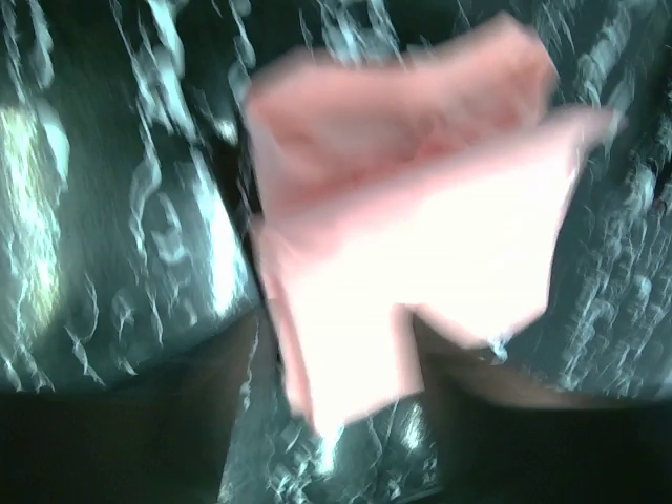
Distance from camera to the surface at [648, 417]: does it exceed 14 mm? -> Yes
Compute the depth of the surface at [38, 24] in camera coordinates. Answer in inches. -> 7 in
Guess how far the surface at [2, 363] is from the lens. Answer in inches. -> 9 in
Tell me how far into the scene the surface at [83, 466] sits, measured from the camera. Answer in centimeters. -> 4 cm
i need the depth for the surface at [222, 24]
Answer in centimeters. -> 20 cm
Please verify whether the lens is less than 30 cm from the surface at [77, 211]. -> Yes
